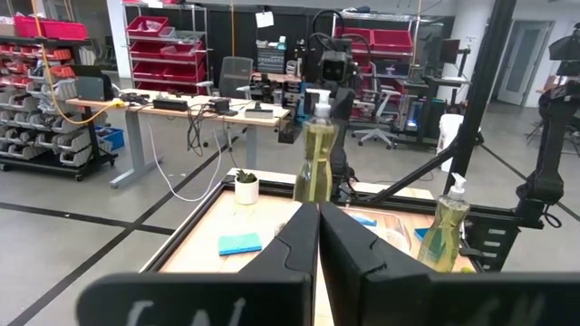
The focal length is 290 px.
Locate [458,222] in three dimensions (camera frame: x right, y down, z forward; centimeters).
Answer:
(34.4, 11.7, 60.5)

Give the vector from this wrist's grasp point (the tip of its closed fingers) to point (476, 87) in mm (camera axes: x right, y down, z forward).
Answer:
(473, -225, 655)

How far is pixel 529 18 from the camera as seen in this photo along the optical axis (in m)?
4.920

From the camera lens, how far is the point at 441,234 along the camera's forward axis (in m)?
0.622

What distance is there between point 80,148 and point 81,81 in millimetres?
642

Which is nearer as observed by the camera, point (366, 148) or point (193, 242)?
point (193, 242)

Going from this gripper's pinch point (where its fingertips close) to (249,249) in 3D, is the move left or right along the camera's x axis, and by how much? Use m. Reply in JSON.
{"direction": "left", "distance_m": 0.115}

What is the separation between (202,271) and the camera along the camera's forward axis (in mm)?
650

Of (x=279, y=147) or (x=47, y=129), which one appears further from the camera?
(x=279, y=147)

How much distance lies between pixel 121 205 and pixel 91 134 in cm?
89.1

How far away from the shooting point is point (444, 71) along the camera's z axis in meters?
3.802

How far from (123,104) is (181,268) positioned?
6.847 feet

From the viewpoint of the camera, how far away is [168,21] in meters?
4.721

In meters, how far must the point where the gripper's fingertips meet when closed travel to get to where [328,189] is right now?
0.390

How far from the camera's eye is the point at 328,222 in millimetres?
88

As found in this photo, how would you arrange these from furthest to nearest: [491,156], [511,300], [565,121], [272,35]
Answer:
[272,35] → [491,156] → [565,121] → [511,300]

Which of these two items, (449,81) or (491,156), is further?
(491,156)

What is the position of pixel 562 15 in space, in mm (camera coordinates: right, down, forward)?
(4444, -2472, 4804)

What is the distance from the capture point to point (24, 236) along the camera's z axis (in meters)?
1.953

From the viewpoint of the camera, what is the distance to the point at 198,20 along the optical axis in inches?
189.36

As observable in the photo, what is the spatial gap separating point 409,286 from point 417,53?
4585mm

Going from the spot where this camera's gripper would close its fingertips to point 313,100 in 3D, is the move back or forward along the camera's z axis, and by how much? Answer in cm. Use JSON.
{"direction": "forward", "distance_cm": 42.5}

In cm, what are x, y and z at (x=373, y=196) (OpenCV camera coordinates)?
(26.4, 9.8, 95.4)

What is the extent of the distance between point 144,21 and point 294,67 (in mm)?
2536

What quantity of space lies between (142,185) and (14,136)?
50.47 inches

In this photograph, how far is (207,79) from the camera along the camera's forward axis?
5.021 meters

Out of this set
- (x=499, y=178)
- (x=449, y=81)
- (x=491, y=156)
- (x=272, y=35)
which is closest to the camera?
(x=499, y=178)
